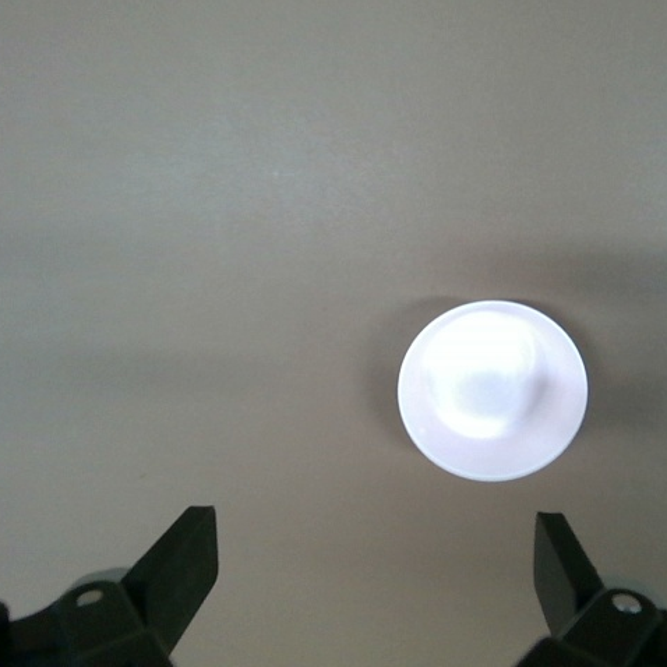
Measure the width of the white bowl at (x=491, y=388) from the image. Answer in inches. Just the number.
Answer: 4.9
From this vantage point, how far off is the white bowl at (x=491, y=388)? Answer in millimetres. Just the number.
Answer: 378
